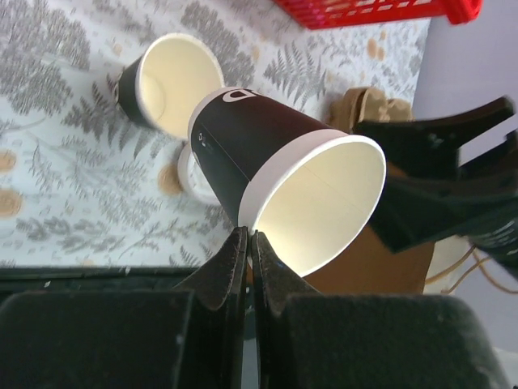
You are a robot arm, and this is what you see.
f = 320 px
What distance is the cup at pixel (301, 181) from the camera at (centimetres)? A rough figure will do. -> 20
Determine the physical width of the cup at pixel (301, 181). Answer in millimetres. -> 66
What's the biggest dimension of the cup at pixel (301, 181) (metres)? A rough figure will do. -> 0.13
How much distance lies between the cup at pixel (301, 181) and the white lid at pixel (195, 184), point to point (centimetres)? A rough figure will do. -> 22
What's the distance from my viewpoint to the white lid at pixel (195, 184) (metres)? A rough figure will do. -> 0.40
